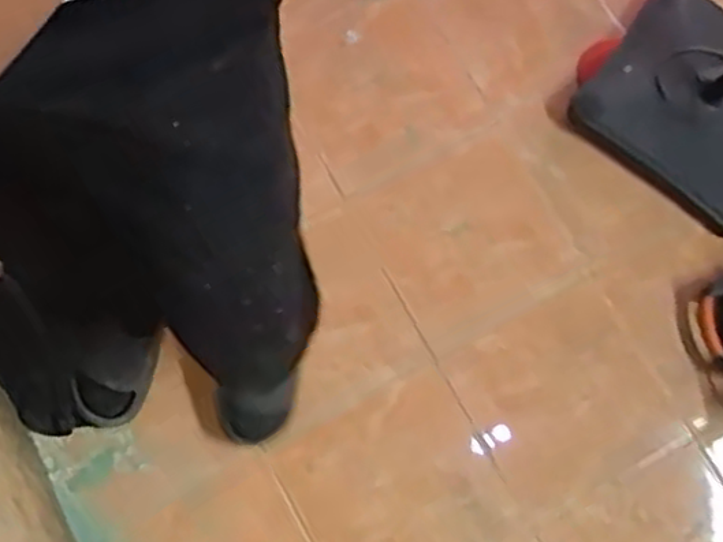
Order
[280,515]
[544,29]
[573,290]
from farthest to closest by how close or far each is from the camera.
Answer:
[544,29] > [573,290] > [280,515]

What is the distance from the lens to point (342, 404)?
131.0 cm

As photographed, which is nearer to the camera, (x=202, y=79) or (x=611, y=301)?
(x=202, y=79)

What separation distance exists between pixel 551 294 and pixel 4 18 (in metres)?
1.169

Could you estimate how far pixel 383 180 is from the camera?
1437 mm

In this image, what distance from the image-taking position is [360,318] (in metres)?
1.351

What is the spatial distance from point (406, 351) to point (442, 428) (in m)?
0.128

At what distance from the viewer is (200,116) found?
0.522 metres

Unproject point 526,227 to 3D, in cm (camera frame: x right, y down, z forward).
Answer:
(26.6, -7.0, 140.1)

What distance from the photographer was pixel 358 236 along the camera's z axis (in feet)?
4.572

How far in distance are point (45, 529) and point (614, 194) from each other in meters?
0.984

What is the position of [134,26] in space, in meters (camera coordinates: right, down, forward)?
(-0.128, -0.137, 0.485)

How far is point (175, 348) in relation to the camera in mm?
1288

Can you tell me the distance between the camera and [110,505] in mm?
1244

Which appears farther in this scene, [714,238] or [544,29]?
[544,29]

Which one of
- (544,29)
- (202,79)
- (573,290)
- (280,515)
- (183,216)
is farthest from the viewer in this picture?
(544,29)

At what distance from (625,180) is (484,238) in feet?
0.803

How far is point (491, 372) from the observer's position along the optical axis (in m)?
1.328

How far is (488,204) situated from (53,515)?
807 mm

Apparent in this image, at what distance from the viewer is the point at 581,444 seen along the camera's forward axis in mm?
1314

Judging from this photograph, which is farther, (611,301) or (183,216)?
(611,301)

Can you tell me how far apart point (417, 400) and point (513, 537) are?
0.797 ft

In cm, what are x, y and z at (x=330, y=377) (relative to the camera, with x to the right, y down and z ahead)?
(-4.8, 16.4, 132.2)
